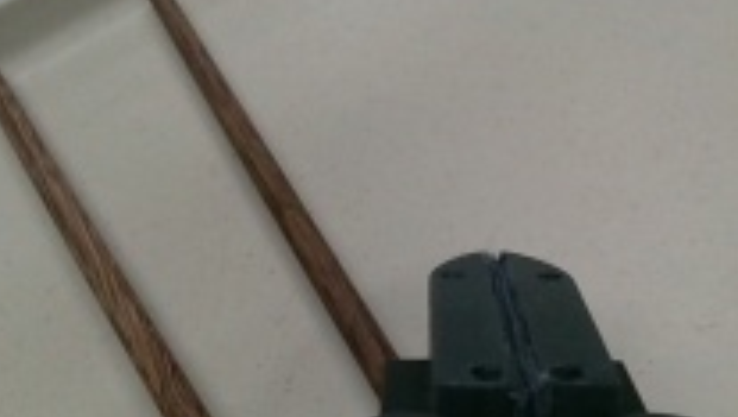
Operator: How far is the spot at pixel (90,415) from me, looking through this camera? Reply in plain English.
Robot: Roughly 11.7cm.
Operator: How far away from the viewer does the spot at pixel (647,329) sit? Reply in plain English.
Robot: It's 11.4cm away.
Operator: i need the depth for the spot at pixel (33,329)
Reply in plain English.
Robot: Around 12.6cm.
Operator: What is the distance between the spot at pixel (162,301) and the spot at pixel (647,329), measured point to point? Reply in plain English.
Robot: Approximately 7.7cm.
